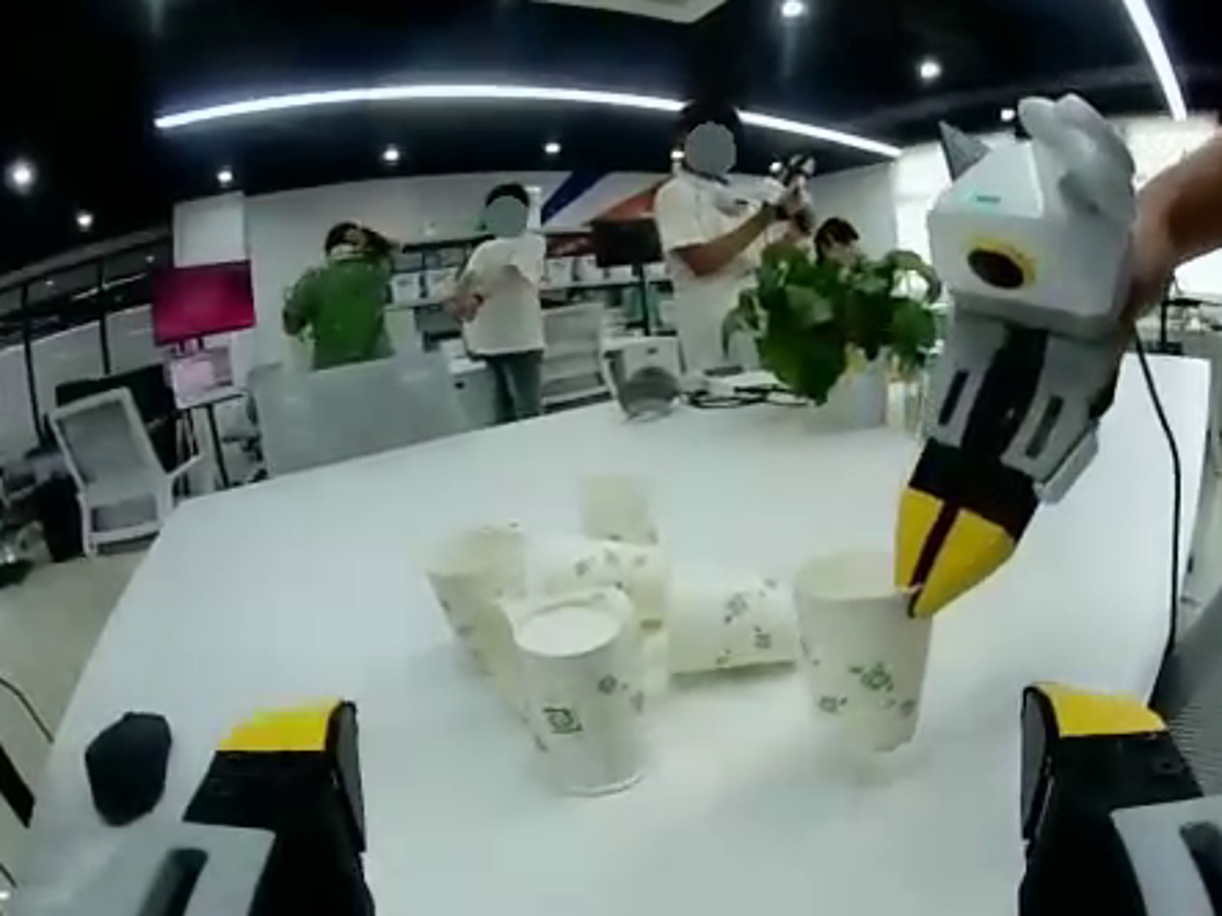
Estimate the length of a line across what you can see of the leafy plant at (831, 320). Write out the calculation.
Real size ≈ 21.7 cm
Opposite edges: (826, 399), (836, 264)
Apparent size = √((836 − 826)² + (399 − 264)²) = 135 px
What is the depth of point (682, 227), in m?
1.678
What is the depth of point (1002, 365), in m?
0.221
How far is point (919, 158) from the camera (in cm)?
545.0
